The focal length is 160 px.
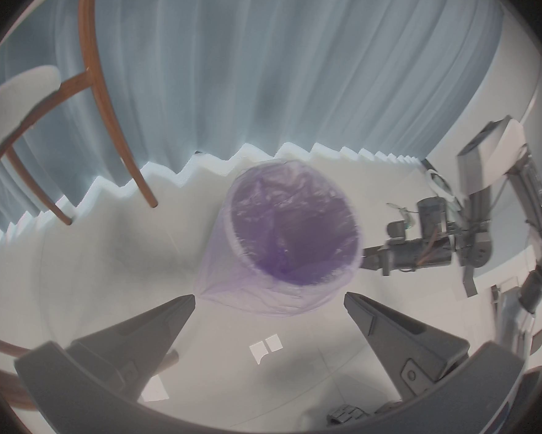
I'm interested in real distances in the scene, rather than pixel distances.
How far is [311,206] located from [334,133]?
65.4cm

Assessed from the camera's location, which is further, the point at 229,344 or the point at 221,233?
the point at 229,344

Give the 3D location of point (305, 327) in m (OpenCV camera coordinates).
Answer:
(0.090, 0.281, 0.351)

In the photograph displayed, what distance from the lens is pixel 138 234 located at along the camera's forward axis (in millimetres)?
378

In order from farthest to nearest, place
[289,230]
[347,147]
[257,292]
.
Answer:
1. [347,147]
2. [289,230]
3. [257,292]

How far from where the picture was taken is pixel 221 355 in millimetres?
276

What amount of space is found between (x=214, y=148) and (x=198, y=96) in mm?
187

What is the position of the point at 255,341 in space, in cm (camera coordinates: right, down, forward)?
(-3.5, 29.1, 31.1)

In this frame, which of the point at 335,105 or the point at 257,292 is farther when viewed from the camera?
the point at 335,105

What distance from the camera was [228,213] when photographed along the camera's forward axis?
0.202 meters

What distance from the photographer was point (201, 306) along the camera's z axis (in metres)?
0.332

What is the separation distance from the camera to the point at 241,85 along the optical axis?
36.8 cm

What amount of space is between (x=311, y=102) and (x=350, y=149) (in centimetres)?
46.5

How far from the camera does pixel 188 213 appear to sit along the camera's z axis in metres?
0.456

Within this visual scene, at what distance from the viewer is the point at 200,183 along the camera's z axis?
1.731 ft

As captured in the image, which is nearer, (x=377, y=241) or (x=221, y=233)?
(x=221, y=233)

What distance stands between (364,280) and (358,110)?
72.7 cm

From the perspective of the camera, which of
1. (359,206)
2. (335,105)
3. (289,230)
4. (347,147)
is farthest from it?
(347,147)

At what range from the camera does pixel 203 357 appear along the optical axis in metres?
0.265

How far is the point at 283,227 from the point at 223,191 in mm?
288

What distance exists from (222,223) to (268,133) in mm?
495

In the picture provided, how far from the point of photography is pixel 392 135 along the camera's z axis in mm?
879

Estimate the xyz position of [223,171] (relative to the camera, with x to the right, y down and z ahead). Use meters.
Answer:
(-0.181, -0.178, 0.584)
